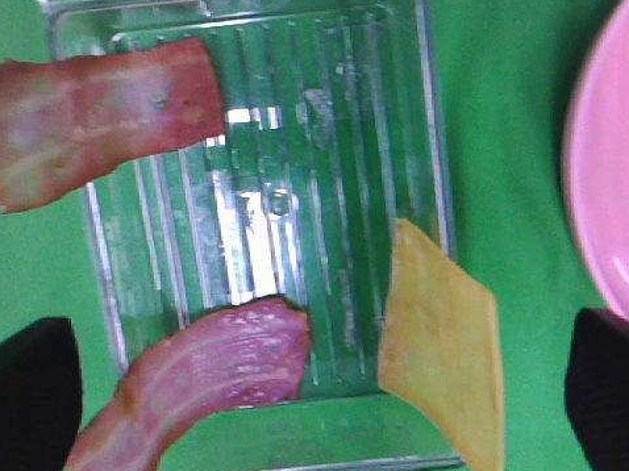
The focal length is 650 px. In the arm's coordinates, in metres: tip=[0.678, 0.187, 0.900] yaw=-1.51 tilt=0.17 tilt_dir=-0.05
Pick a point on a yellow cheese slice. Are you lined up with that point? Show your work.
Yellow cheese slice: pixel (444, 362)
Going straight down, the gripper lands at: (308, 186)
Gap right in the image ≈ 0.053 m
Gap up in the image ≈ -0.062 m
Image right, in the arm's axes = (cos(yaw), sin(yaw)) = (cos(-1.51), sin(-1.51)) = (0.061, -0.998)
Image up, in the arm's axes = (-sin(yaw), cos(yaw)) = (0.998, 0.061)
Move = gap right × image right + gap up × image up = 0.053 × (0.061, -0.998) + (-0.062) × (0.998, 0.061) = (-0.059, -0.057) m
Target = tip + move = (0.678, 0.187) + (-0.059, -0.057) = (0.619, 0.130) m
Length of the move = √((-0.059)² + (-0.057)²) = 0.082 m
Lined up (within 0.02 m)? 0.082 ≥ 0.02, so no
